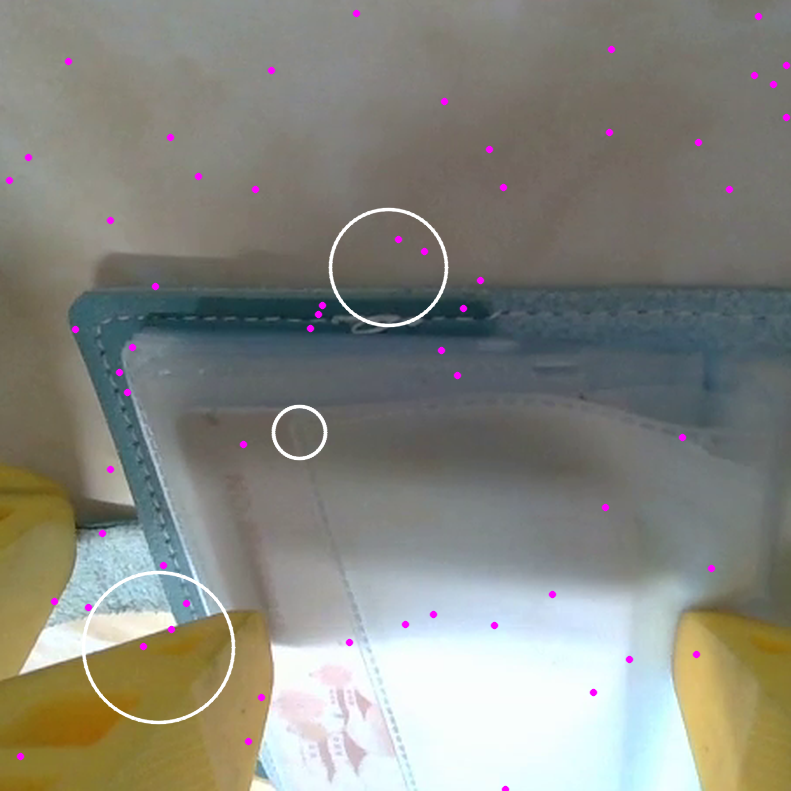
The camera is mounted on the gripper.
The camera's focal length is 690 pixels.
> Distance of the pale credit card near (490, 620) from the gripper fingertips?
About 0.003 metres.
